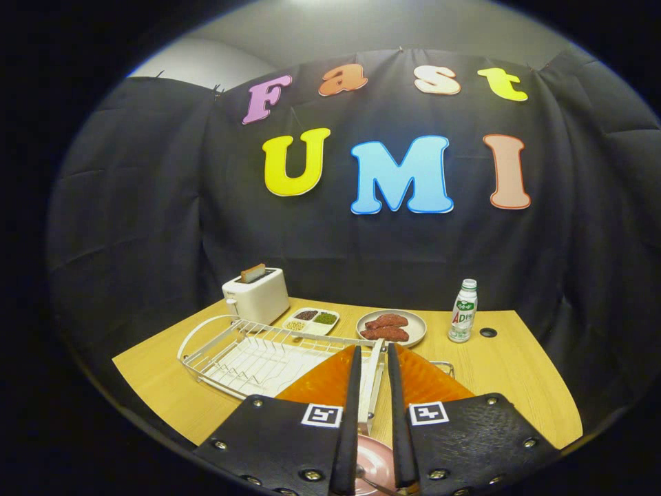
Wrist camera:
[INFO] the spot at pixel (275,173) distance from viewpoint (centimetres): 84.5
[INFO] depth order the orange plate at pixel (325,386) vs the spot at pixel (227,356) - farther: spot at pixel (227,356)
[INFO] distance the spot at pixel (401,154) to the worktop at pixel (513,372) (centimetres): 77.6
